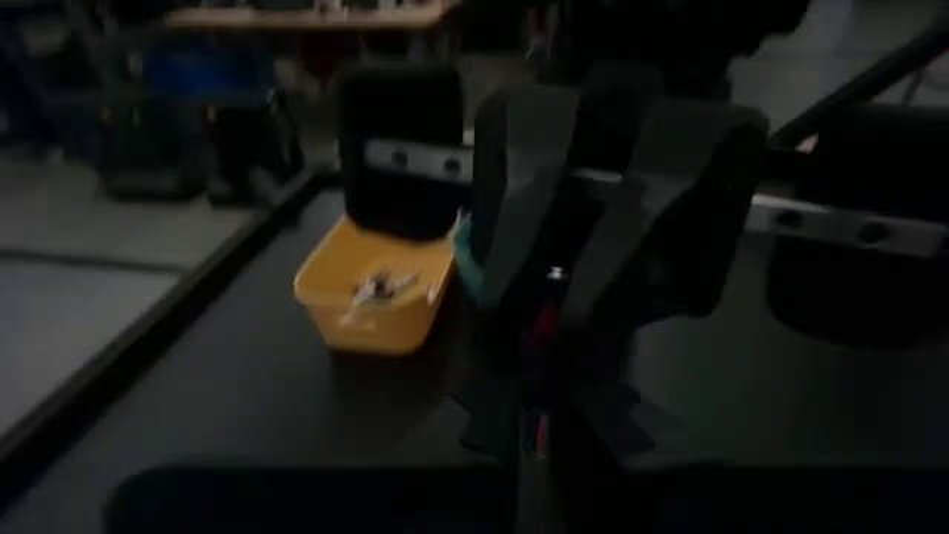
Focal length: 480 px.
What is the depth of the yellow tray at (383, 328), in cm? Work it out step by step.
Actual size ≈ 11.3 cm
Edges: (297, 273), (441, 302)
Size in pixels = √((441 − 297)² + (302 − 273)²) = 147 px
Distance from the camera = focal length × actual size / size in pixels = 480 × 11.3 / 147 = 36.9 cm
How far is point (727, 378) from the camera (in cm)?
34.3
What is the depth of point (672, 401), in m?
0.330
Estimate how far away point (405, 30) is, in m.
2.325
